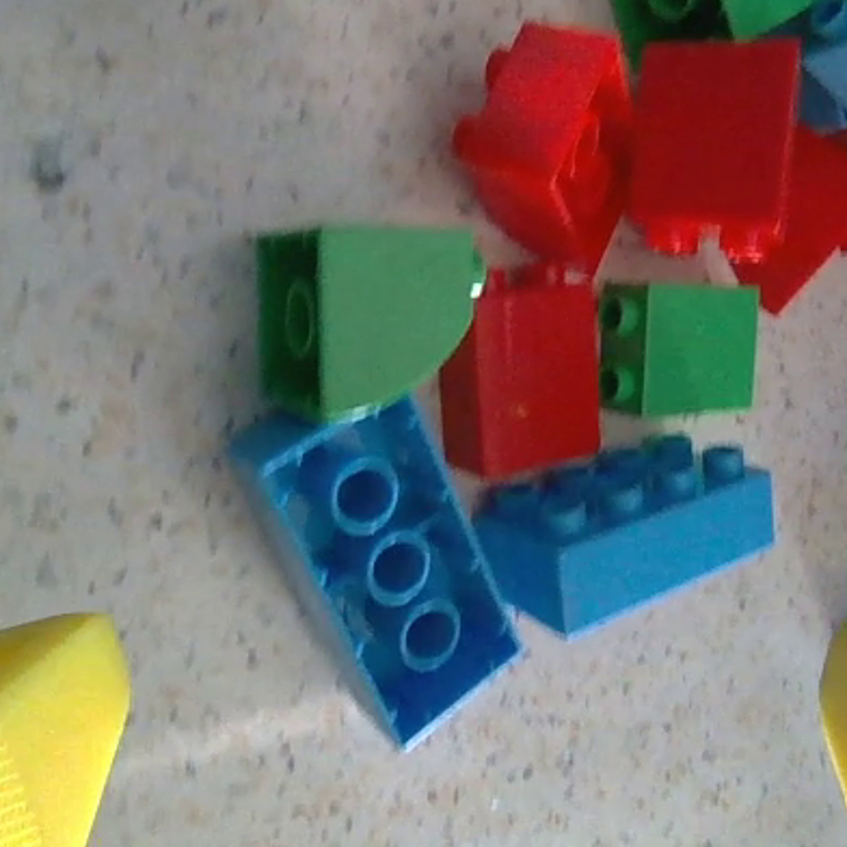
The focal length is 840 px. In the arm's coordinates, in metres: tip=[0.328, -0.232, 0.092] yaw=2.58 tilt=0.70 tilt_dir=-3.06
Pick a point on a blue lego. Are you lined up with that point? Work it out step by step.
Blue lego: at (616, 528)
Spot straight below the gripper: (268, 528)
Error right in the picture ≈ 0.068 m
Error up in the picture ≈ -0.007 m
Picture right, in the arm's axes = (cos(yaw), sin(yaw)) = (cos(2.58), sin(2.58)) = (-0.846, 0.533)
Picture up, in the arm's axes = (-sin(yaw), cos(yaw)) = (-0.533, -0.846)
Move = error right × picture right + error up × picture up = 0.068 × (-0.846, 0.533) + (-0.007) × (-0.533, -0.846) = (-0.054, 0.042) m
Target = tip + move = (0.328, -0.232) + (-0.054, 0.042) = (0.274, -0.190) m
Length of the move = √((-0.054)² + 0.042²) = 0.068 m
Lined up (within 0.02 m)? 0.068 ≥ 0.02, so no
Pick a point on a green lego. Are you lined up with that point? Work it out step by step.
Green lego: at (679, 344)
Spot straight below the gripper: (268, 528)
Error right in the picture ≈ 0.100 m
Error up in the picture ≈ 0.029 m
Picture right, in the arm's axes = (cos(yaw), sin(yaw)) = (cos(2.58), sin(2.58)) = (-0.846, 0.533)
Picture up, in the arm's axes = (-sin(yaw), cos(yaw)) = (-0.533, -0.846)
Move = error right × picture right + error up × picture up = 0.100 × (-0.846, 0.533) + 0.029 × (-0.533, -0.846) = (-0.100, 0.029) m
Target = tip + move = (0.328, -0.232) + (-0.100, 0.029) = (0.228, -0.203) m
Length of the move = √((-0.100)² + 0.029²) = 0.104 m
Lined up (within 0.02 m)? 0.104 ≥ 0.02, so no
